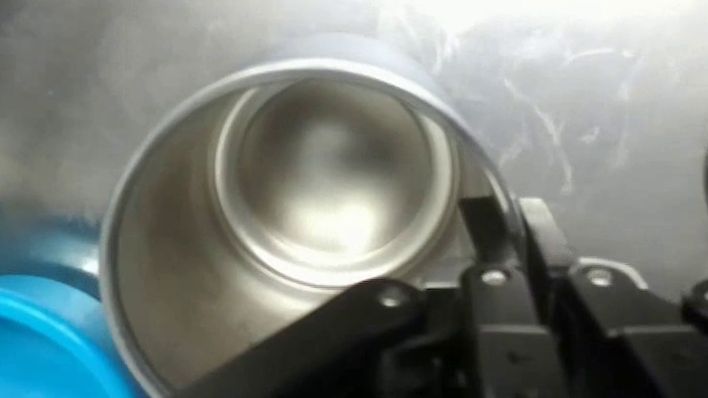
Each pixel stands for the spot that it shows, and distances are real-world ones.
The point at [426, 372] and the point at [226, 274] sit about 0.10 meters from each other.
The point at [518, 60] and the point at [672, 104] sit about 0.05 meters from each other.
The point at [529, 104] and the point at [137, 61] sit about 0.13 meters from each other.
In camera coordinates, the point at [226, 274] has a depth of 0.21 meters.
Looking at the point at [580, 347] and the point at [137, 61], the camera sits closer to the point at [580, 347].
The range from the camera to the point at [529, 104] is 0.24 meters.
